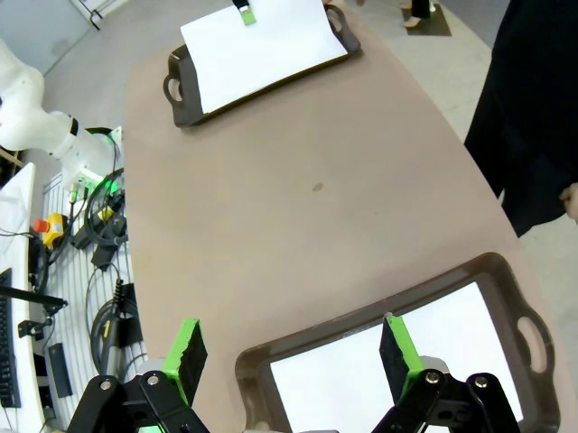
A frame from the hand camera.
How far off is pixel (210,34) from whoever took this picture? 58.5 cm
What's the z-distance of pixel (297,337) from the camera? 38.6 cm
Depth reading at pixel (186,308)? 45.0 cm
